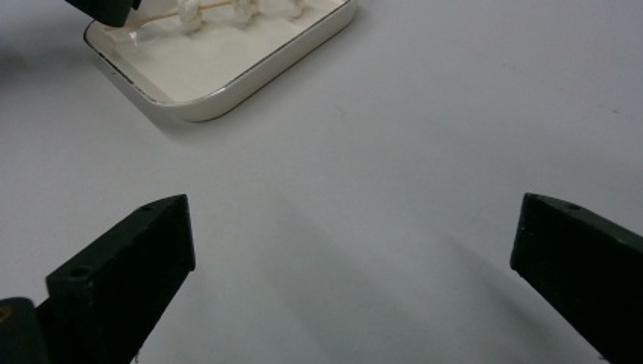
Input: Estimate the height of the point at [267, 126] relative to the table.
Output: Around 0.0 cm.
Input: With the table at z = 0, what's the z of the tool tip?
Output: Around 1.8 cm.
